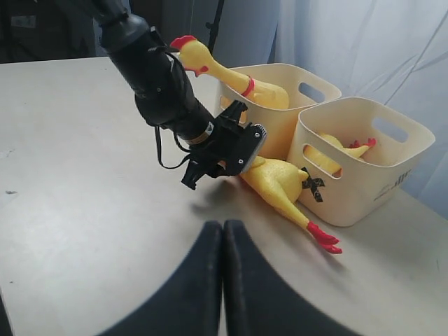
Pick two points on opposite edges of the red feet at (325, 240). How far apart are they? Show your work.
Physical size ≈ 6.2 cm
Opposite edges: (307, 228), (341, 251)
Apparent size = √((341 − 307)² + (251 − 228)²) = 41 px
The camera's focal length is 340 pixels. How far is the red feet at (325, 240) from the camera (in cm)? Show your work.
Depth = focal length × physical size / apparent size = 340 × 6.2 / 41 = 51.4 cm
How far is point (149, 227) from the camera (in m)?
0.515
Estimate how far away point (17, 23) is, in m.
1.643
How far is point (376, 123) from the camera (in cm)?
73.7
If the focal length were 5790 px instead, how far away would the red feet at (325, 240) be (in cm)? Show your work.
Depth = focal length × physical size / apparent size = 5790 × 6.2 / 41 = 875.6 cm
